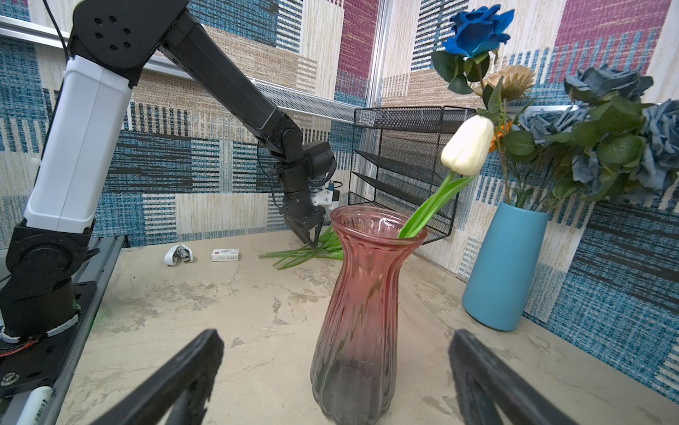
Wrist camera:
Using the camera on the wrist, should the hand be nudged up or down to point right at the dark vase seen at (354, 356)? down
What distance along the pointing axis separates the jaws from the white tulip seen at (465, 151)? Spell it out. thirteen centimetres
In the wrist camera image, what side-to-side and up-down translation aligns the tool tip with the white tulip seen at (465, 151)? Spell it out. right by eleven centimetres; up by four centimetres
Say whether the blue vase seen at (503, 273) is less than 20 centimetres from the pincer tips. no
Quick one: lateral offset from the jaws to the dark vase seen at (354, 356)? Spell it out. right by two centimetres
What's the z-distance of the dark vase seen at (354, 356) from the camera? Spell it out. twenty-five centimetres
